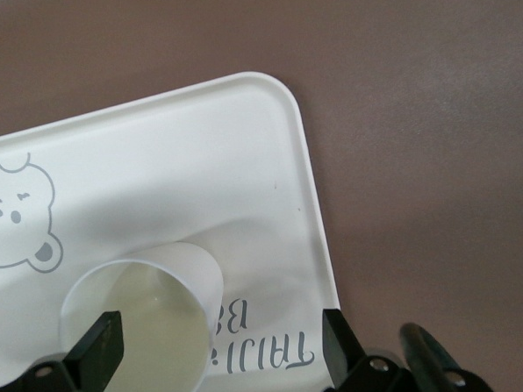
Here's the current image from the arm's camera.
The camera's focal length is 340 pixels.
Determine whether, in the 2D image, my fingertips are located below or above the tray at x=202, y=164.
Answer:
below
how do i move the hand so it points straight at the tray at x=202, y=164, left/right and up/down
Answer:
1.7 centimeters left, 7.0 centimeters up
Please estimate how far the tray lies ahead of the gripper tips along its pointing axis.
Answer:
7.9 centimeters
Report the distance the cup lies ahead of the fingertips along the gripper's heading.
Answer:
7.1 centimeters
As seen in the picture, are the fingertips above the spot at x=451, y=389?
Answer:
yes
